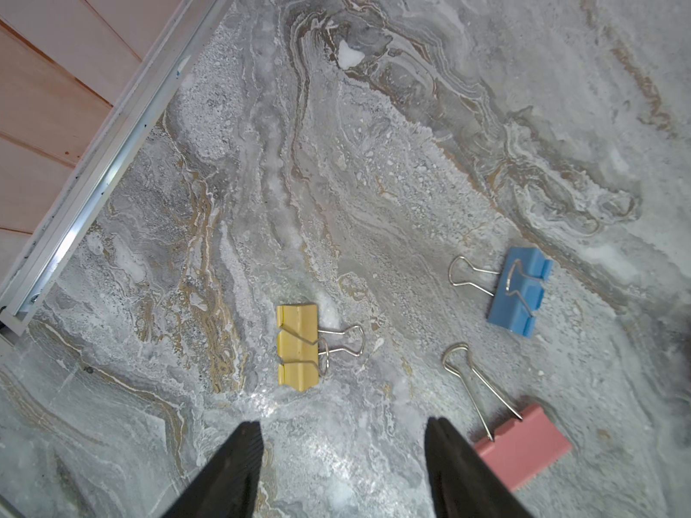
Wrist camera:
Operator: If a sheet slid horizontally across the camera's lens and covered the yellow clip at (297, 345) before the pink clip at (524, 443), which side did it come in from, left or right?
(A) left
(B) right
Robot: (A)
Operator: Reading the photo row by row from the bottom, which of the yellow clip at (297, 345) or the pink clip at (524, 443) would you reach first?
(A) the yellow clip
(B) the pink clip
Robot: (B)
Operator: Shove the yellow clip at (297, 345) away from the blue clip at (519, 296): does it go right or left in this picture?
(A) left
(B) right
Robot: (A)
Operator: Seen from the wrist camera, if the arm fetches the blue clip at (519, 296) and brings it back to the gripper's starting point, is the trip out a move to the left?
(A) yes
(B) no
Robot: (B)
